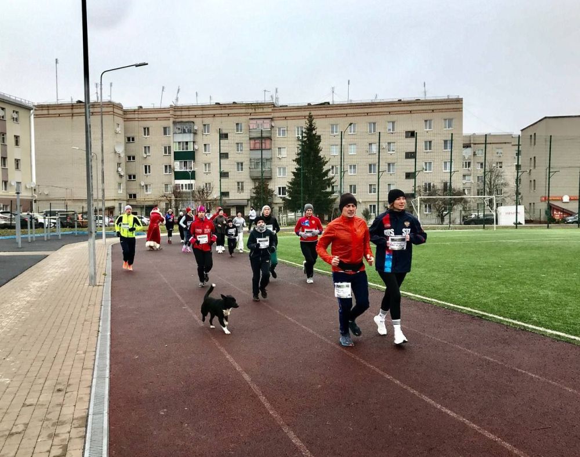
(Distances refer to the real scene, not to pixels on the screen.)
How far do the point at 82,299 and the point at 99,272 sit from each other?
4.22 meters

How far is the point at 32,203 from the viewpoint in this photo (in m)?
53.6

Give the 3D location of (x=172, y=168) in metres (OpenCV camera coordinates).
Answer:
(-16.55, -8.46, 64.31)

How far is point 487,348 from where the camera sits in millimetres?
5711

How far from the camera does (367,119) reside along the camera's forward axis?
61.1m

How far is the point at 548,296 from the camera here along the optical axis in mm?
8625

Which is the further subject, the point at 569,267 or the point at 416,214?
the point at 416,214

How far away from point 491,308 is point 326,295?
3.17 m

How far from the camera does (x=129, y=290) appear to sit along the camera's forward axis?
34.7 feet

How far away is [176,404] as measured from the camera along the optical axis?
424 centimetres

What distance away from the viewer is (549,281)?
10289mm

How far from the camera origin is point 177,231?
41.2 meters

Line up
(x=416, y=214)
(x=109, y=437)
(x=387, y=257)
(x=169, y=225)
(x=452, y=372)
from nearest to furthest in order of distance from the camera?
(x=109, y=437) < (x=452, y=372) < (x=387, y=257) < (x=169, y=225) < (x=416, y=214)

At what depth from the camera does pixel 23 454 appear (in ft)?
11.1

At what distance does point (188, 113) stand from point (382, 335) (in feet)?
204

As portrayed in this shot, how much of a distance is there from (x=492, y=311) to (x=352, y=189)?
53099 millimetres

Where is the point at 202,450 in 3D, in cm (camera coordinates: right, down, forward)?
(-66, 167, 343)

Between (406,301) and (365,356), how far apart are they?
3.46m

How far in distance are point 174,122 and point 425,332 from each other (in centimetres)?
6194

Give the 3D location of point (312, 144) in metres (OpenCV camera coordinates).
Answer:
(2.57, -9.71, 52.53)

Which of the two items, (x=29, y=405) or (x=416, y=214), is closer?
(x=29, y=405)

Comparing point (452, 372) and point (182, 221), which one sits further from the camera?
point (182, 221)

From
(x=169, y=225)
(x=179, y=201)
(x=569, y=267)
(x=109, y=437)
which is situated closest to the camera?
(x=109, y=437)
